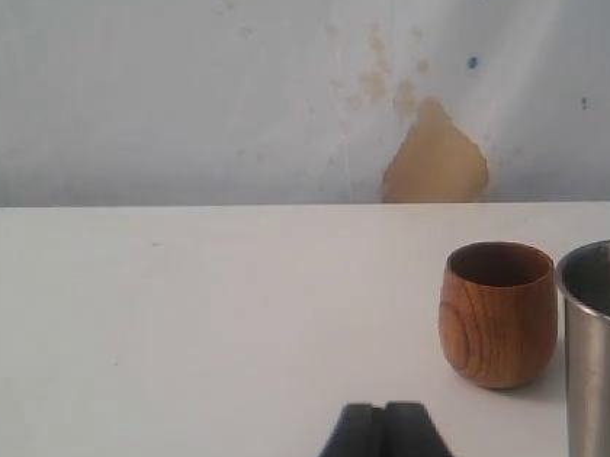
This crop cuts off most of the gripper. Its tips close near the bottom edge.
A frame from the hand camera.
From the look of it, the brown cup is 16 in from the camera.
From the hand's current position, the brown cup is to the right.
